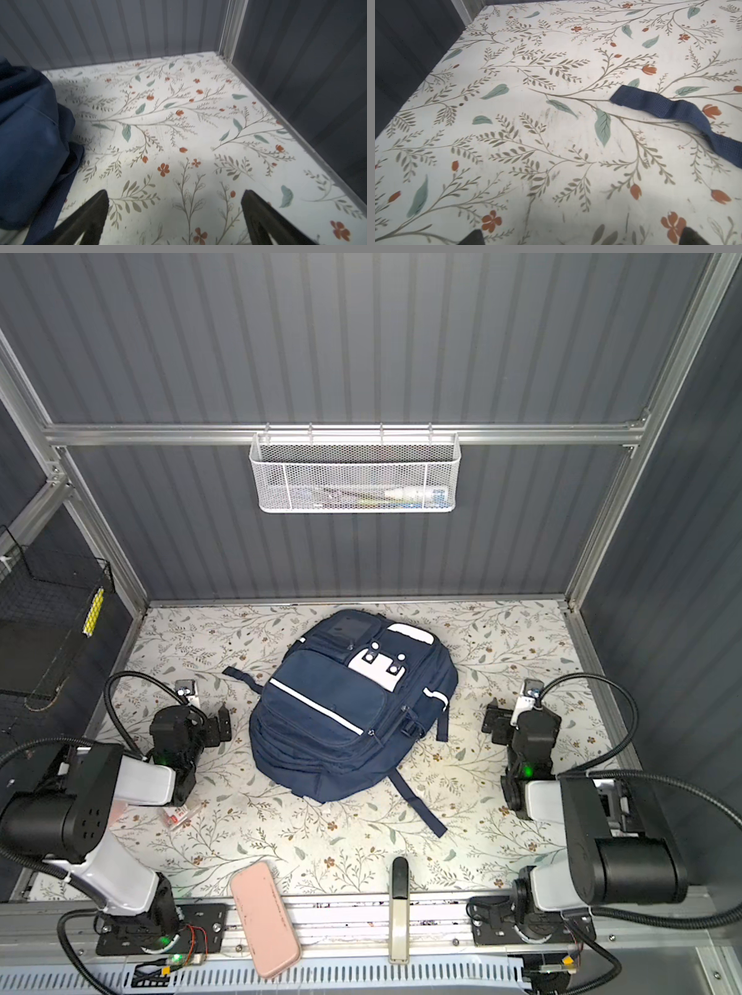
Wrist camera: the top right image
Query: What's the offset between my fingertips and the loose strap @ (679, 110), per axis of my own frame, in m?
Result: right by 0.084 metres; up by 0.026 metres; forward by 0.089 metres
